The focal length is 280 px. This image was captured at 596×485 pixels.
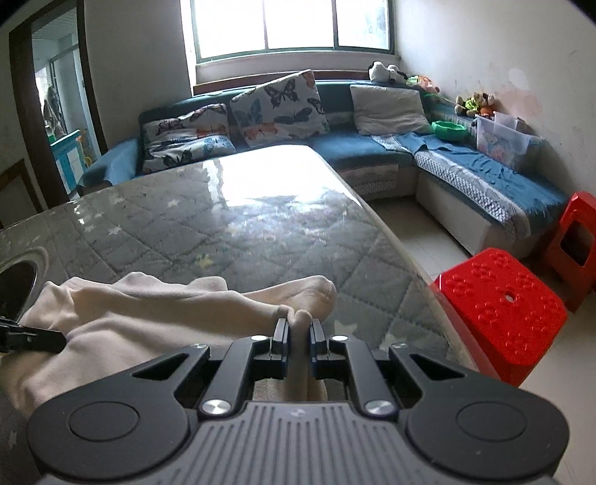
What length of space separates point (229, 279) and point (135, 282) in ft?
0.280

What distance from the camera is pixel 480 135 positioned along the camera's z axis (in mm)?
1410

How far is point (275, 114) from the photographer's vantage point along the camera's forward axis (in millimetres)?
1731

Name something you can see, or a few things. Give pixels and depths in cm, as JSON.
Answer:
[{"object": "red stool", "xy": [500, 303], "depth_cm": 42.6}, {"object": "blue sofa", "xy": [357, 148], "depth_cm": 153.6}]

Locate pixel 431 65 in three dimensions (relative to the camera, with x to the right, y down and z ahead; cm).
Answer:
(122.0, -165.9, 195.9)

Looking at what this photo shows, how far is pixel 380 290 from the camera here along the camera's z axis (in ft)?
0.726

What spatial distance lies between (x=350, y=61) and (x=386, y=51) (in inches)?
20.73

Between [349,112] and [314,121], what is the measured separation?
1.108 feet

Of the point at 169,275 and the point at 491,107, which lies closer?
the point at 169,275

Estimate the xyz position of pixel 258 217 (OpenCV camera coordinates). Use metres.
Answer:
(-0.047, -0.031, 0.328)

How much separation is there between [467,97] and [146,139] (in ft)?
7.984

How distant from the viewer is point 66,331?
15.5 cm

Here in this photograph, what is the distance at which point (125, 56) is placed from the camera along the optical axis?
1403 mm

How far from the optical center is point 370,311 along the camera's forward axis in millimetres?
204

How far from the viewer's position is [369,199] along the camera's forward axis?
1.592 metres

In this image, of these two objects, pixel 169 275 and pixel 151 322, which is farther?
pixel 169 275

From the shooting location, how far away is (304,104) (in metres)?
1.751

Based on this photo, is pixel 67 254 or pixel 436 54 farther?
pixel 436 54
